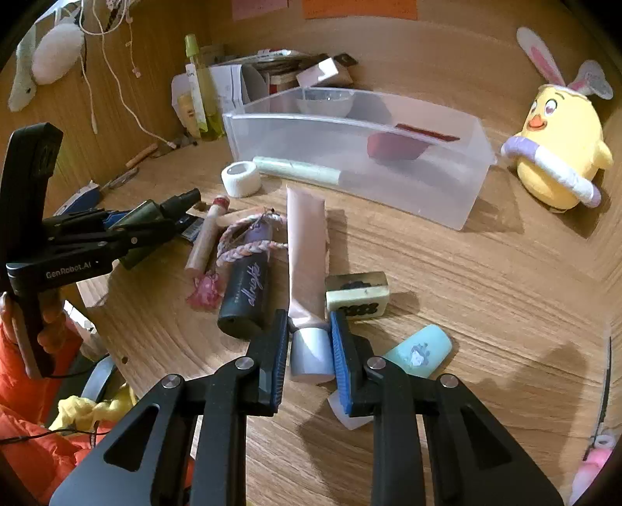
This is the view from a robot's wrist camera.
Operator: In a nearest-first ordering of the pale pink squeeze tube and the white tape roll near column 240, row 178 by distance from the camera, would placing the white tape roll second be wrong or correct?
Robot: Correct.
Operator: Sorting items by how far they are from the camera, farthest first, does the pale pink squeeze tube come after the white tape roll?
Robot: Yes.
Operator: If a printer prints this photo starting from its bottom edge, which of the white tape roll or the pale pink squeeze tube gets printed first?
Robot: The pale pink squeeze tube.
